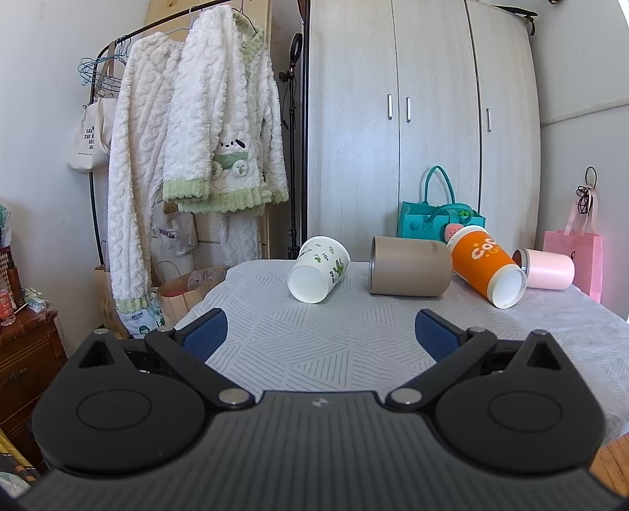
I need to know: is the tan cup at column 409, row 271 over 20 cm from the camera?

Yes

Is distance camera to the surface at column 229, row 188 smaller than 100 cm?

Yes

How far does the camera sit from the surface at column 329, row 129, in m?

1.016 m

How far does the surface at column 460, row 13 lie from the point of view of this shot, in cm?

85.7 cm

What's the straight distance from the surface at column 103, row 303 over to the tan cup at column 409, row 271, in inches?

49.8 in

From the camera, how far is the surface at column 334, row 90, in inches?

38.6 in

